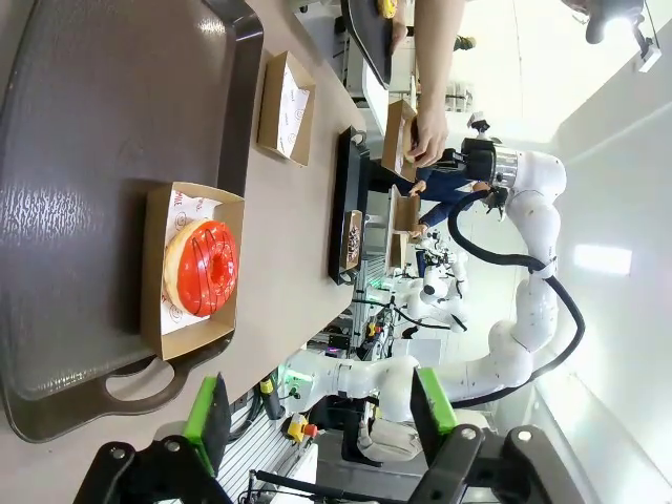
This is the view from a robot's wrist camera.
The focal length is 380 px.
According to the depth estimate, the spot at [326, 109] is 0.80 m from the camera.
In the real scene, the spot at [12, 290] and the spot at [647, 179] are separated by 3.05 m, point to point.
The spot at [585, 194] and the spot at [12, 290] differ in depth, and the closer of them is the spot at [12, 290].
